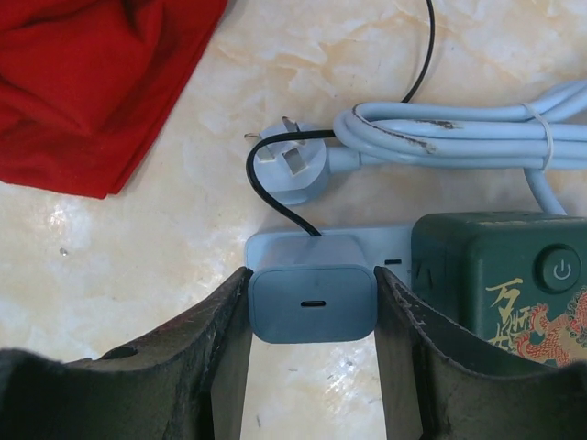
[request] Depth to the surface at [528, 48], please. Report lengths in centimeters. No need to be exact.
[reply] 19
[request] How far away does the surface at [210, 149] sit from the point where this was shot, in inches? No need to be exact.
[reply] 8
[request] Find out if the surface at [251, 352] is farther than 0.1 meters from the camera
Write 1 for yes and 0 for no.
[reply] 1
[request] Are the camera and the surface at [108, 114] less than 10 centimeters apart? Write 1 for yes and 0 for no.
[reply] 0
